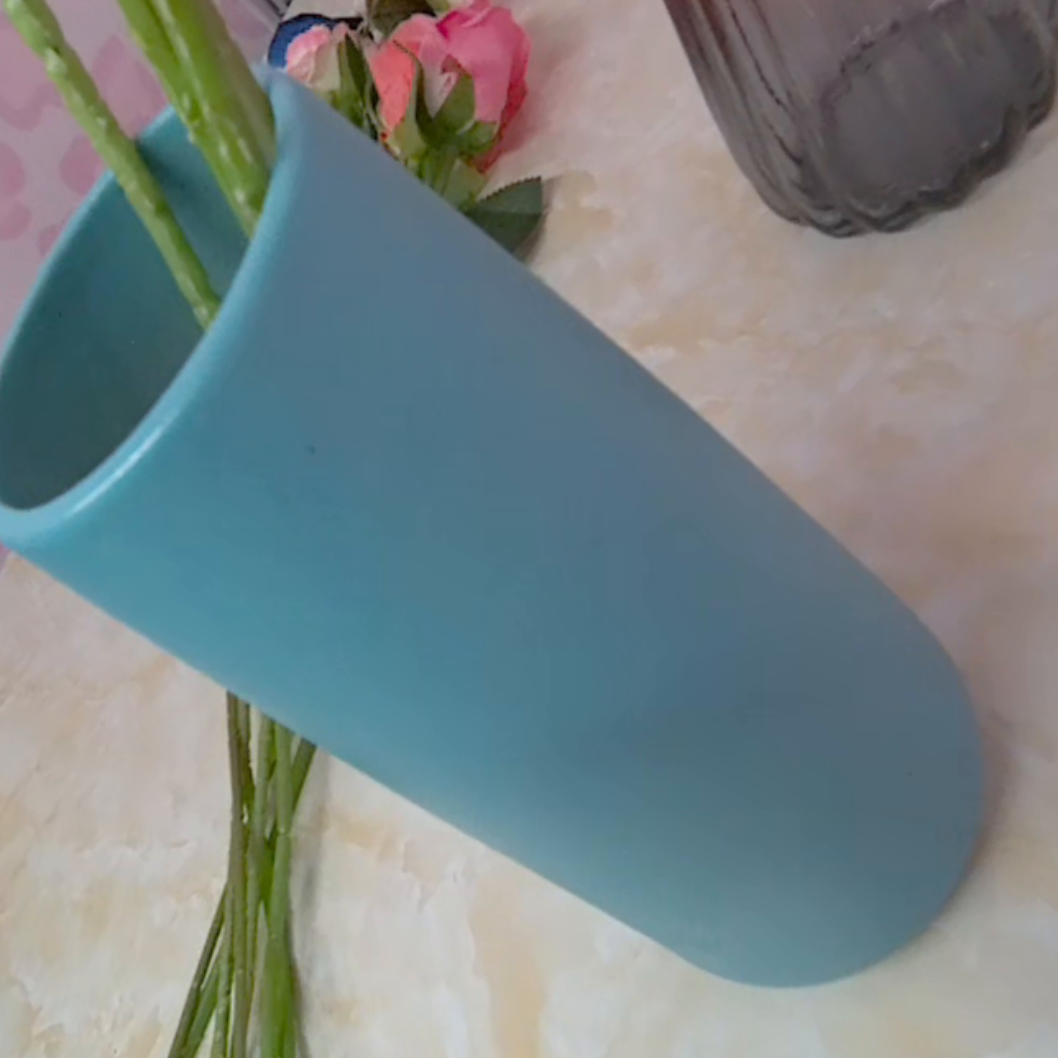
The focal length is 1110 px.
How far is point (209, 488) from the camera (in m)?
0.13
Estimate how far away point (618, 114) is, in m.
0.48
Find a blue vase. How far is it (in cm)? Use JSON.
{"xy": [391, 496], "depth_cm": 14.3}
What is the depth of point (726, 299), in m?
0.39
